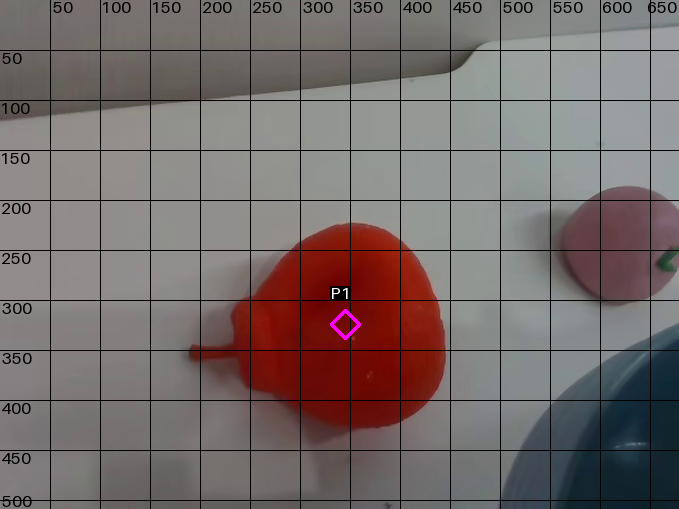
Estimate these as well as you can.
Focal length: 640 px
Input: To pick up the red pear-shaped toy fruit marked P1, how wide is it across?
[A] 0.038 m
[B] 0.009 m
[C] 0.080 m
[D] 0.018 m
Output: C
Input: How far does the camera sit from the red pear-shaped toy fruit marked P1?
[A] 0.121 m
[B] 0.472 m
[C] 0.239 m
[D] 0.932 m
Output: C
